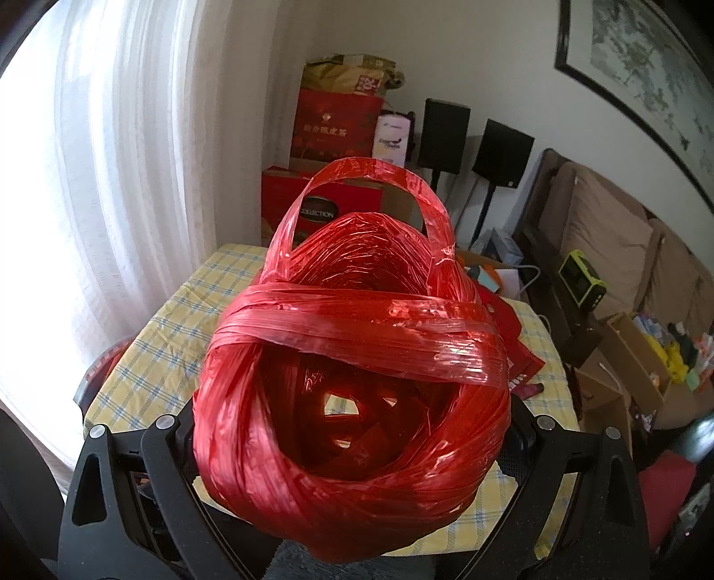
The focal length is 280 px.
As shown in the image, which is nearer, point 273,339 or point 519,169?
point 273,339

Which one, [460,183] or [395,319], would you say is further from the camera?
[460,183]

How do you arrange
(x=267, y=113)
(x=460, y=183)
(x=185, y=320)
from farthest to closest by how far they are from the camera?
1. (x=460, y=183)
2. (x=267, y=113)
3. (x=185, y=320)

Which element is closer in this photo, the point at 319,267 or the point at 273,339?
the point at 273,339

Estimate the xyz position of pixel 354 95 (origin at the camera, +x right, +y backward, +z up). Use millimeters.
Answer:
(-1, -595, 499)

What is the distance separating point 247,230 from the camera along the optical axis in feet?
1.876

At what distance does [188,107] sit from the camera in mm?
283

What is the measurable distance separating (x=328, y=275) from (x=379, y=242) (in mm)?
22

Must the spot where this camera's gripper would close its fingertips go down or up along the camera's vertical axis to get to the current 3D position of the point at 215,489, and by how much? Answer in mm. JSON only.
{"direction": "down", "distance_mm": 19}

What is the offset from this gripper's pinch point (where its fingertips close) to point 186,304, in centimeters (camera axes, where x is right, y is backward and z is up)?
(-23.7, -20.5, 1.0)

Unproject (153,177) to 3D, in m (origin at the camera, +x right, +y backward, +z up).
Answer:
(-0.313, -0.319, 0.170)

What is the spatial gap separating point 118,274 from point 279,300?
49.4 cm

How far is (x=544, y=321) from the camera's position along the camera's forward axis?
23.73 inches

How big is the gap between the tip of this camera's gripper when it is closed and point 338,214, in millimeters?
597

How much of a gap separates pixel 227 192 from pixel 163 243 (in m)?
0.154

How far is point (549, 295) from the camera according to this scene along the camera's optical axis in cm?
63.6

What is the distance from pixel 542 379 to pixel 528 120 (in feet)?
3.385

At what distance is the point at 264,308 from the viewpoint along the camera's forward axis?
68mm

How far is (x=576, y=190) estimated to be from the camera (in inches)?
28.06

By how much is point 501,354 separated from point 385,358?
3.4 cm

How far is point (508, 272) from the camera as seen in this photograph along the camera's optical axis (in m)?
0.812

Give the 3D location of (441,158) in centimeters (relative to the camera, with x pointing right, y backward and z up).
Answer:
(26.4, -75.1, 39.3)

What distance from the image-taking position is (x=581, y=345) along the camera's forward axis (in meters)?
0.460

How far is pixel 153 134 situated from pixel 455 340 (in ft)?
1.500

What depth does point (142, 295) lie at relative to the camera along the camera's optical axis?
429 millimetres

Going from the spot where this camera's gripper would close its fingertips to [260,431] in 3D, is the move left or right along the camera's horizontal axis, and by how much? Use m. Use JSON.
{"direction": "left", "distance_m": 0.022}

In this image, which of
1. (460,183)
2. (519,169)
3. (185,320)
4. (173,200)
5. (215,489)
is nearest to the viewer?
(215,489)
